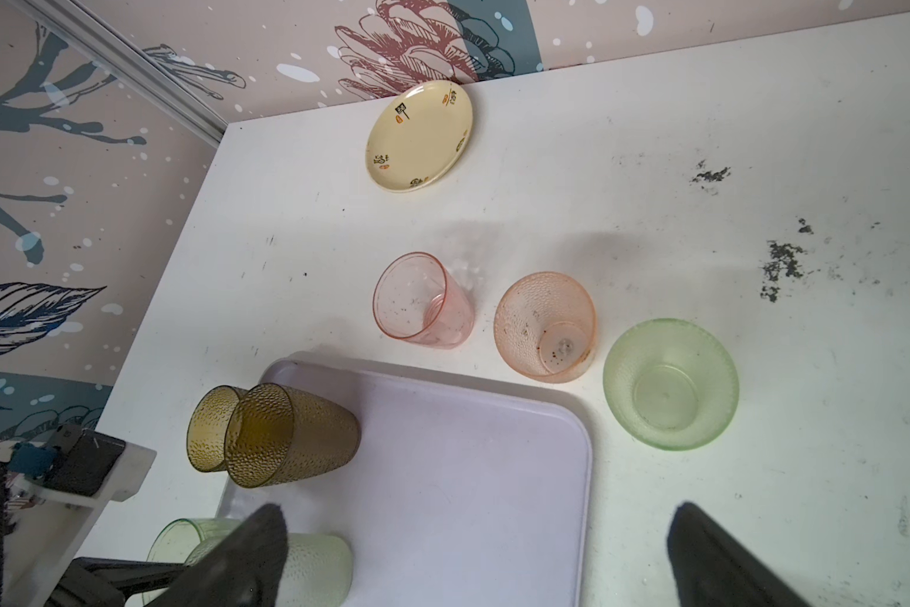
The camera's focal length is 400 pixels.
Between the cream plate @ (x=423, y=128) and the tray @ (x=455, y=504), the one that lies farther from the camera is the cream plate.
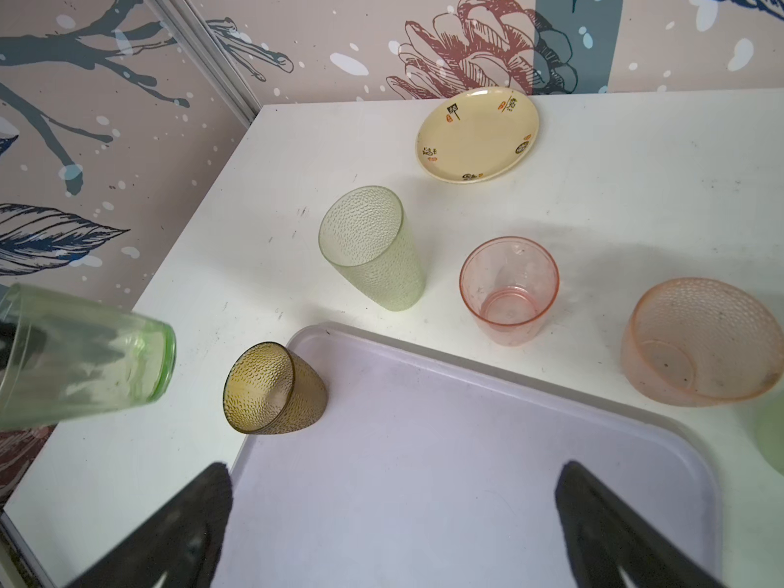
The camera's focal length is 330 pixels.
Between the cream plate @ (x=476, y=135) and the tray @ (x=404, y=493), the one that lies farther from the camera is the cream plate.
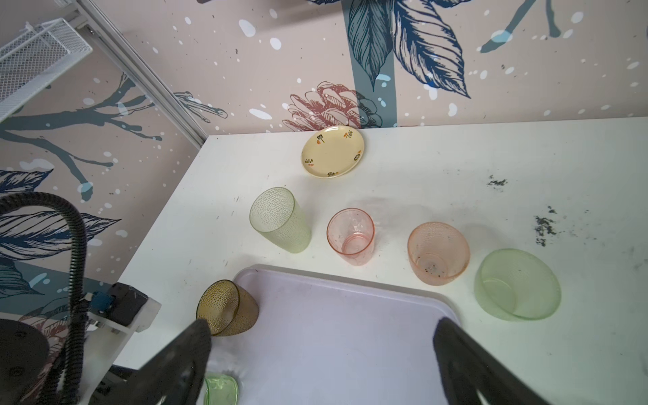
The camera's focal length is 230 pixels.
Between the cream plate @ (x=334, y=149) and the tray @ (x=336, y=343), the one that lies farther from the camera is the cream plate.
